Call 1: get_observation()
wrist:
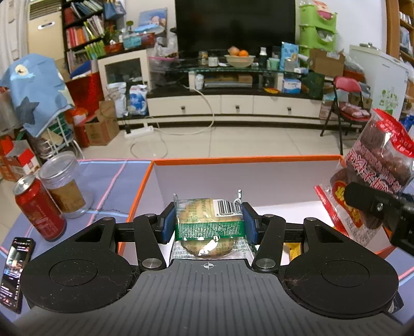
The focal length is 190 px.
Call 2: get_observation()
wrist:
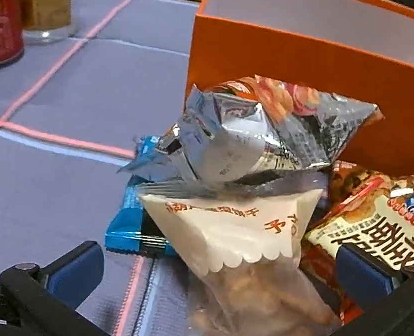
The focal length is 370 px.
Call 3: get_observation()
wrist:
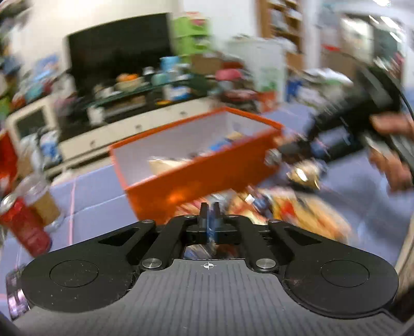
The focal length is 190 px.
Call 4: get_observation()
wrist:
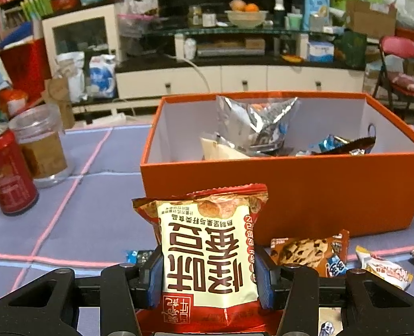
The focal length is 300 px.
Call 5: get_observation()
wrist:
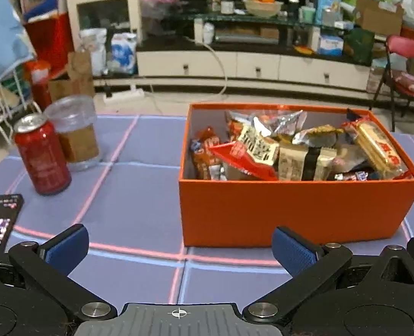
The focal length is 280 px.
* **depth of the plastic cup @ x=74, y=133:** 40 centimeters
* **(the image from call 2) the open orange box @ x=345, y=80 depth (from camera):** 22 centimeters
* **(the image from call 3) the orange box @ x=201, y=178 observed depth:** 26 centimeters
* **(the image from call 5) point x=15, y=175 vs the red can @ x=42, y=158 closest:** The red can @ x=42, y=158
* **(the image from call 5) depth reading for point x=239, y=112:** 40 centimeters
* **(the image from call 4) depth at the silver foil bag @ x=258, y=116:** 34 centimeters
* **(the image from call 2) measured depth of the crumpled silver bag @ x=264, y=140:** 15 centimeters
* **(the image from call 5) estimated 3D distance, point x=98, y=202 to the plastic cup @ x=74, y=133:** 11 centimeters
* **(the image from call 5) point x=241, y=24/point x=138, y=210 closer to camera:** Point x=138, y=210
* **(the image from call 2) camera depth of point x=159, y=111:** 30 centimeters
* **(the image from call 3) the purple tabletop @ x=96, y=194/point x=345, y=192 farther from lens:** The purple tabletop @ x=96, y=194
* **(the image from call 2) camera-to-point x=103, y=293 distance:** 18 centimeters
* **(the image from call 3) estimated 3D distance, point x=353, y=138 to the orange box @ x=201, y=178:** 22 centimeters
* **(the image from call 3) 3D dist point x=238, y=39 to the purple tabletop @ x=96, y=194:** 213 centimeters
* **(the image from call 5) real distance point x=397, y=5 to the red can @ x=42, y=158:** 194 centimeters
